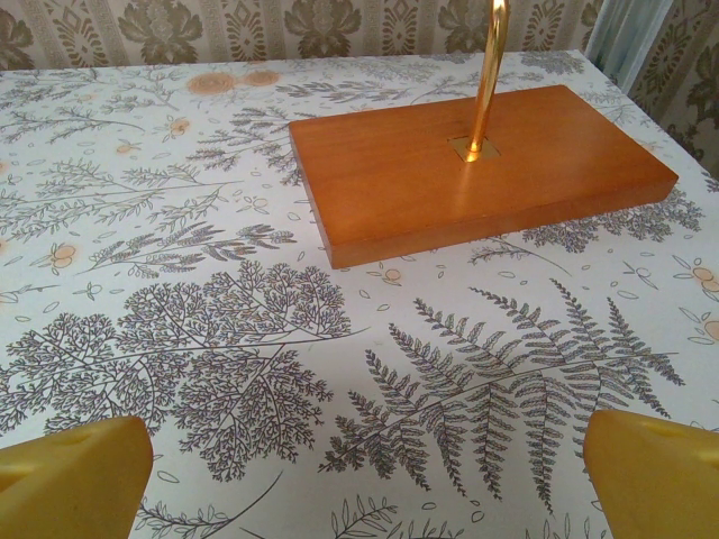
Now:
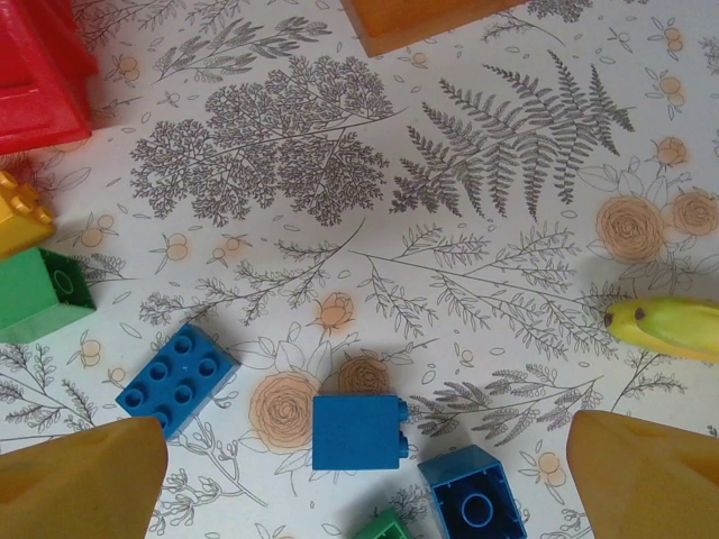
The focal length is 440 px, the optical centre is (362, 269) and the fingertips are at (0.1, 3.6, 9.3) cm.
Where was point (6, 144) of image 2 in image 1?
out of view
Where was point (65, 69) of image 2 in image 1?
out of view
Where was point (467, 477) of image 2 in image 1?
out of view
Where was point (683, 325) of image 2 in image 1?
out of view
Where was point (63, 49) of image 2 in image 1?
out of view
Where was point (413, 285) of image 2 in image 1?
out of view
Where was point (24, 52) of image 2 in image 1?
out of view
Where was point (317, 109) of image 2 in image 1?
[256, 318]
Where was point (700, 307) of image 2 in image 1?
out of view
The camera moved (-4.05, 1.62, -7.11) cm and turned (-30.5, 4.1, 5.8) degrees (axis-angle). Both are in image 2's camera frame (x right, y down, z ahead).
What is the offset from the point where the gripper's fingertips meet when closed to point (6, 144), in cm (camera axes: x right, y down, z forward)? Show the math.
In image 1: out of view, so can't triangulate
Depth: about 22.1 cm
Right of the camera: about -18.2 cm
Down from the camera: about -6.4 cm
Offset = (right, down, depth) - fingertips = (-18.2, -6.4, 22.1) - (0.1, 3.6, 9.3) = (-18.3, -10.0, 12.8) cm
Between the fingers? no
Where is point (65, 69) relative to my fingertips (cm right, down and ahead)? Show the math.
In image 1: out of view, so can't triangulate
Depth: about 22.5 cm
Right of the camera: about -15.4 cm
Down from the camera: about -10.4 cm
Offset = (right, down, depth) - fingertips = (-15.4, -10.4, 22.5) - (0.1, 3.6, 9.3) = (-15.5, -14.0, 13.2) cm
Between the fingers? no
